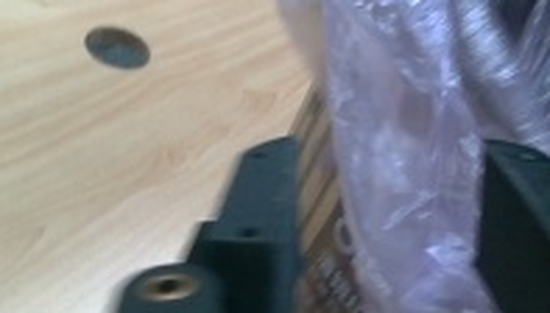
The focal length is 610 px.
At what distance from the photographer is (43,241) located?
1.154 feet

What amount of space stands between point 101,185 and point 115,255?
0.052 m

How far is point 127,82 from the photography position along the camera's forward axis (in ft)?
1.521

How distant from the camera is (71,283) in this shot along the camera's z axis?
34.2 cm

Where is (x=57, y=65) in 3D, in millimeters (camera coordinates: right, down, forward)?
(-153, -65, 449)

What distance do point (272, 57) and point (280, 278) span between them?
490mm

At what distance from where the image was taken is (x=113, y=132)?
1.396ft

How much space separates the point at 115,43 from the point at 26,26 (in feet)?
0.207

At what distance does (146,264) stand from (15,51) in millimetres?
189

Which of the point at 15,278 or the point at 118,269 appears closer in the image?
the point at 15,278

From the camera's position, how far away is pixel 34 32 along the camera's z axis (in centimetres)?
46.3

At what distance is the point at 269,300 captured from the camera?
75mm

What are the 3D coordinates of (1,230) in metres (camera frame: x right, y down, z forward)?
(-0.148, 0.041, 0.348)

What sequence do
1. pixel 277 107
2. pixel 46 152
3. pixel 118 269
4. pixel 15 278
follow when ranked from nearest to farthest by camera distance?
pixel 15 278, pixel 118 269, pixel 46 152, pixel 277 107

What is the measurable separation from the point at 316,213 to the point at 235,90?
33.2 cm

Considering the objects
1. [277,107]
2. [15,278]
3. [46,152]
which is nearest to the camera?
[15,278]

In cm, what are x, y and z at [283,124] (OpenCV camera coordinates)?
(0.8, -2.6, 49.7)

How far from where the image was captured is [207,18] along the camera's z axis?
1.828ft

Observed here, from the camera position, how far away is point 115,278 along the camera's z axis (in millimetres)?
352

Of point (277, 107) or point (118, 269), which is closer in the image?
point (118, 269)

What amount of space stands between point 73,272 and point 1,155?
90 mm

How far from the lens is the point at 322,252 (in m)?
0.183
